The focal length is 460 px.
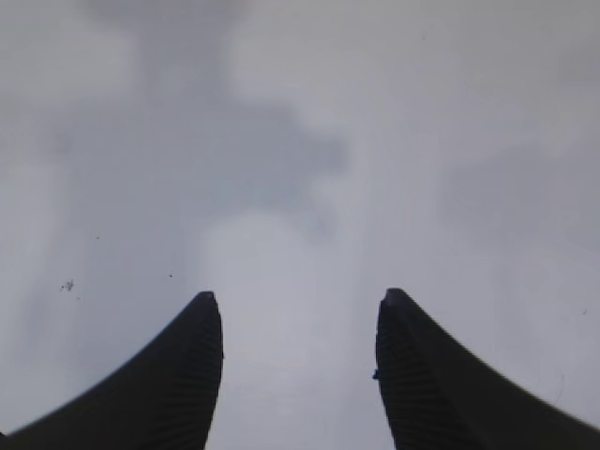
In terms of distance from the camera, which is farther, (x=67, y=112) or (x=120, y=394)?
(x=67, y=112)

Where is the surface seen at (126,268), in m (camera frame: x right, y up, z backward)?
(-0.103, -0.036, -0.270)

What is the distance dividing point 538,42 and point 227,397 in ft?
0.98

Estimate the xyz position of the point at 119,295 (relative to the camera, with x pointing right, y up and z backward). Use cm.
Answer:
(-10.6, -5.2, -27.0)

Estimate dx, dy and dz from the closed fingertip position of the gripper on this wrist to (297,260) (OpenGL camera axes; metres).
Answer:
(-0.001, -0.007, -0.161)

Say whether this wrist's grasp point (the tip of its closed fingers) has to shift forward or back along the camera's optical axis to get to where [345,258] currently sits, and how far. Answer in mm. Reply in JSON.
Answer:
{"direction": "forward", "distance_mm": 165}

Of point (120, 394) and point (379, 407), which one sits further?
point (379, 407)

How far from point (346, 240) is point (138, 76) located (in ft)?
0.52

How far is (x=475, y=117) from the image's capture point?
298 millimetres

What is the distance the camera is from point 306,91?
0.934ft

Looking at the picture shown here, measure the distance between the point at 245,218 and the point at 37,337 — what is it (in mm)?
135

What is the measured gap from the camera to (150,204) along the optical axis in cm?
27.2

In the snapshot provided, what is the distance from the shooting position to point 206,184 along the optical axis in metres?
0.28

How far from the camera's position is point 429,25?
0.971ft

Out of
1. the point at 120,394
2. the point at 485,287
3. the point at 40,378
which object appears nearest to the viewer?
the point at 120,394

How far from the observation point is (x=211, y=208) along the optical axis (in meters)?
0.28

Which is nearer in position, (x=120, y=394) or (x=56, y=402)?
(x=120, y=394)

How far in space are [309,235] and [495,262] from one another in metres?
0.12

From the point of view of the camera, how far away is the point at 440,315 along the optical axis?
0.962 feet

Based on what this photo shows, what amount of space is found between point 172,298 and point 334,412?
0.397ft

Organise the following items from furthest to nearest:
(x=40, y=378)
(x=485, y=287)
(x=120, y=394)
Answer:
(x=485, y=287) > (x=40, y=378) > (x=120, y=394)

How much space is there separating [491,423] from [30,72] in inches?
11.47

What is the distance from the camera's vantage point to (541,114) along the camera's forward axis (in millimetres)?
304

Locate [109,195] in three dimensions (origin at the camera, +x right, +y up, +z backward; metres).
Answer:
(-0.112, 0.007, -0.269)

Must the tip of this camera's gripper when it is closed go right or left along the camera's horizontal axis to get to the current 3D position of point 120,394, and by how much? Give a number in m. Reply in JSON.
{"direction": "left", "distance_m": 0.028}

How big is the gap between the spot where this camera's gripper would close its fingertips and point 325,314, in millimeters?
169

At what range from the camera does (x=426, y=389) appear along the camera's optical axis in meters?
0.08
